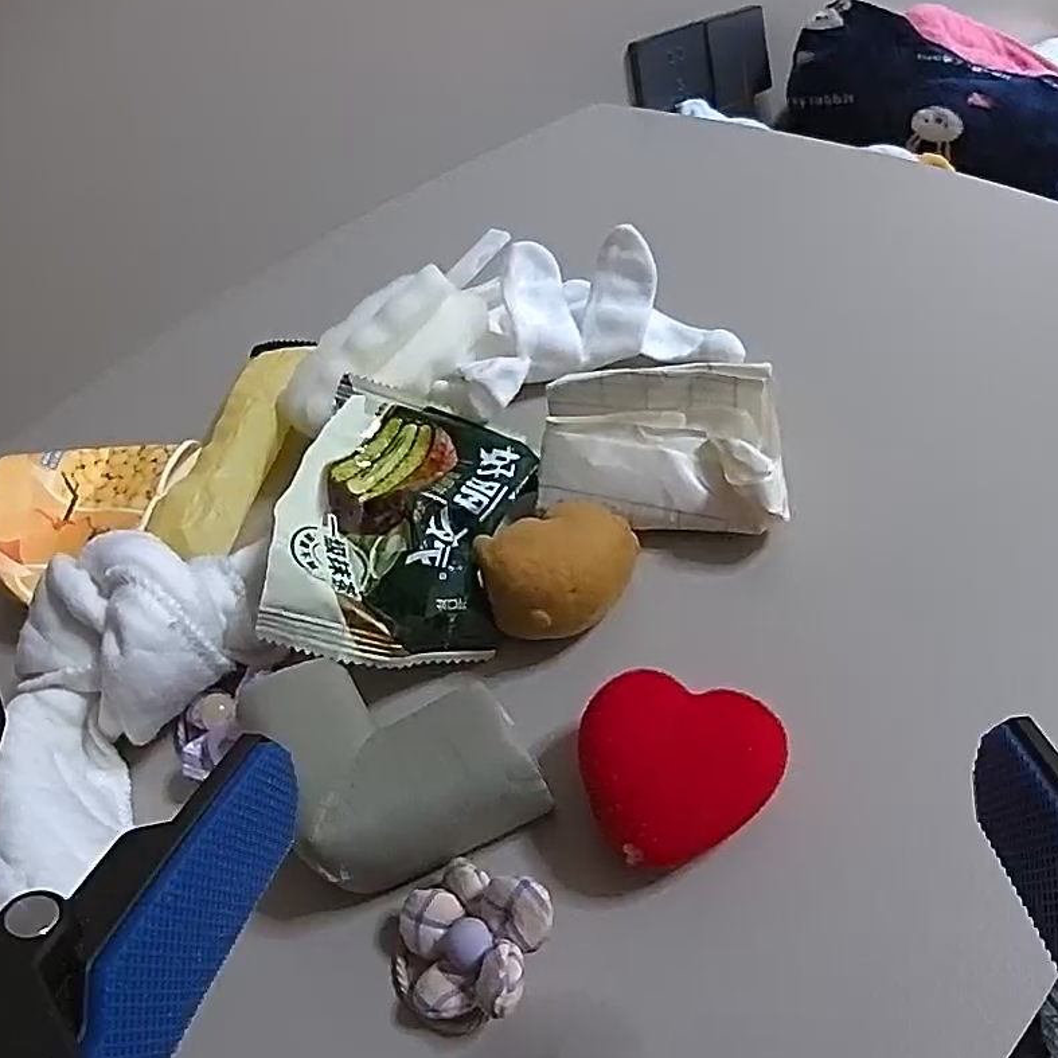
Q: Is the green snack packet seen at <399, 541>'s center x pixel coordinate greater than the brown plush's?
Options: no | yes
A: no
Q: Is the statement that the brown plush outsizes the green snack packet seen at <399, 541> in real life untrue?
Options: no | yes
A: yes
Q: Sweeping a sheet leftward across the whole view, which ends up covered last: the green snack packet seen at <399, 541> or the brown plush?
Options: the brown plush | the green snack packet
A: the green snack packet
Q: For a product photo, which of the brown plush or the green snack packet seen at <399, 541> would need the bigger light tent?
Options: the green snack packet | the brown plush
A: the green snack packet
